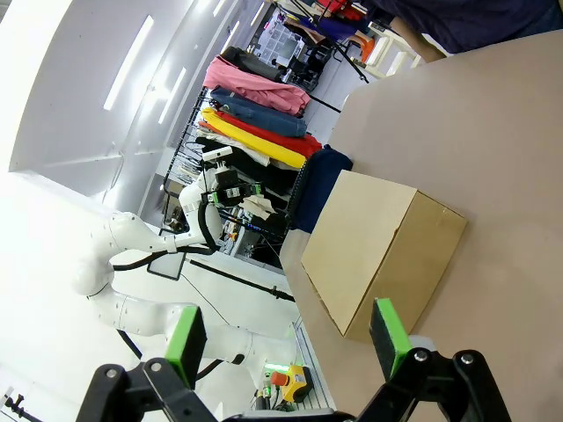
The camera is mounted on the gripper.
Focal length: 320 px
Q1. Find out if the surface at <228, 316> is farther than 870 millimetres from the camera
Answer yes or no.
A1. yes

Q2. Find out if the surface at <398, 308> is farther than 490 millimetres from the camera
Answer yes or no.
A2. no

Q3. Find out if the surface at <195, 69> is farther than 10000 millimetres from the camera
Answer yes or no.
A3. no

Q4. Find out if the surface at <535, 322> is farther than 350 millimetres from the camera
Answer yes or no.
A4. no

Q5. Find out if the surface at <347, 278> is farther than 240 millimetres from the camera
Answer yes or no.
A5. yes

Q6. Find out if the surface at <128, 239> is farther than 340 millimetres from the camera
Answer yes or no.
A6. yes

